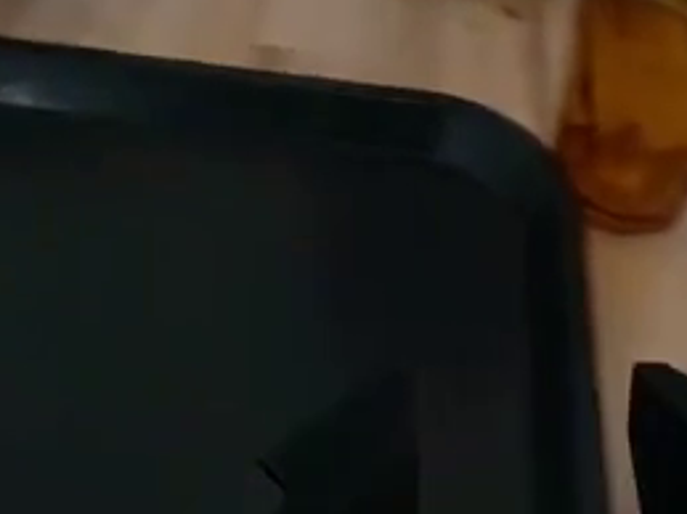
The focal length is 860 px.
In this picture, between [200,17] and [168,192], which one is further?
[200,17]

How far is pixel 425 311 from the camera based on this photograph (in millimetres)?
322

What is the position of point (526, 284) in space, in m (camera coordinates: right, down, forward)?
(0.072, 0.011, 0.331)

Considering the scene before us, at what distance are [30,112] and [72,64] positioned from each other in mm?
27

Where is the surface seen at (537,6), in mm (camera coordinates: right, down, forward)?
(108, -139, 465)

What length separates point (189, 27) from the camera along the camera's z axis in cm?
43.3

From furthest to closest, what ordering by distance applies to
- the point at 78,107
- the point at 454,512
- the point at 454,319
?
the point at 78,107, the point at 454,319, the point at 454,512

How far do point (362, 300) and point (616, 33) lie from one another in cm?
13.5

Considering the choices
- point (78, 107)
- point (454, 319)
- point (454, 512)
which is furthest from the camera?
point (78, 107)

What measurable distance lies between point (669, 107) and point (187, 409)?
20.0 cm

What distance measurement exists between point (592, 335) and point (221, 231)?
0.148m

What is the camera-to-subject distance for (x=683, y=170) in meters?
0.326

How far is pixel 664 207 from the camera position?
0.343 metres

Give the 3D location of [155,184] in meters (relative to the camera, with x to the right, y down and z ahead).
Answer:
(-0.074, -0.029, 0.359)

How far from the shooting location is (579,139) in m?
0.340

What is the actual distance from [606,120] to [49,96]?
23.5cm

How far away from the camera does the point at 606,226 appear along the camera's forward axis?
1.163ft

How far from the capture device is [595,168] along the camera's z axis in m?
0.340

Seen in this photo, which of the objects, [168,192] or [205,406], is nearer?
[205,406]

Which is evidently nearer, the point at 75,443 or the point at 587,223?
the point at 75,443

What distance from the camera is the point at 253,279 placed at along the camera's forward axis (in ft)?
1.079

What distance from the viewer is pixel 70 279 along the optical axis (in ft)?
1.068

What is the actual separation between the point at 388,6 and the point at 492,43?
59mm
